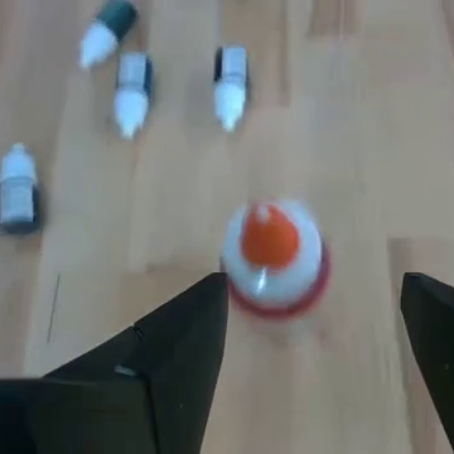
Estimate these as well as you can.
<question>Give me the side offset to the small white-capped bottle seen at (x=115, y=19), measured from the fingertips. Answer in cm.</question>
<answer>left by 11.1 cm</answer>
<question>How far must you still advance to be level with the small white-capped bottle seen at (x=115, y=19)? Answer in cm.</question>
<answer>17.0 cm</answer>
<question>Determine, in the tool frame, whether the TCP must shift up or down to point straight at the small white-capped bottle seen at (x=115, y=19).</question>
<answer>up</answer>
